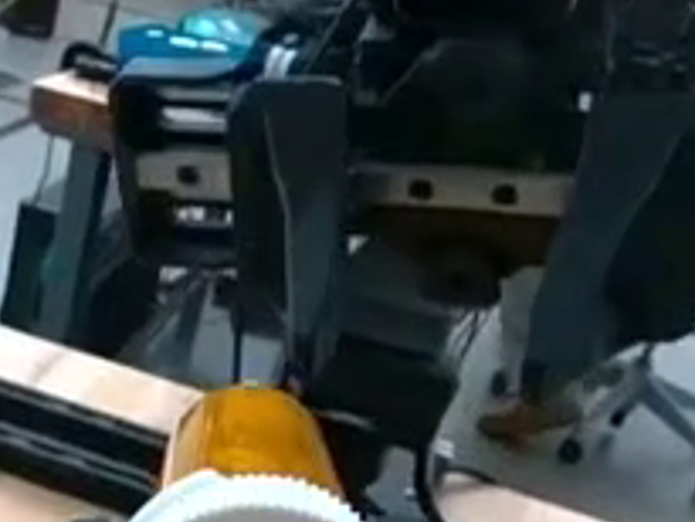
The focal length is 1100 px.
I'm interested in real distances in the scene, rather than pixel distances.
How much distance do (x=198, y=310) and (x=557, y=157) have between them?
2.518 meters

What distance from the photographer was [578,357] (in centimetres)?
25.0

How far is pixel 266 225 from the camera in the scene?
256 mm

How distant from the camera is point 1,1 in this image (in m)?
5.195

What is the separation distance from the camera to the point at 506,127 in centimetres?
28.2

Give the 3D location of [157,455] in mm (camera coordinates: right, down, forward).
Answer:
(-116, 119, 657)

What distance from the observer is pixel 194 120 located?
0.949 feet

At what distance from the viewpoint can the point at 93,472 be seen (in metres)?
0.619

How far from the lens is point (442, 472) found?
748 millimetres

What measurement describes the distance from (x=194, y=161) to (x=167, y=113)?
0.014 m

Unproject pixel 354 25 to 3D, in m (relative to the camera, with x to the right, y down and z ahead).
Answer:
(0.000, -0.058, 0.286)

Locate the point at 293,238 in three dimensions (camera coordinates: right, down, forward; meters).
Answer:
(-0.012, -0.004, 0.235)

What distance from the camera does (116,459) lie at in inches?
25.75

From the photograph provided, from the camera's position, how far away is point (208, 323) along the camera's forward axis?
2.817 meters
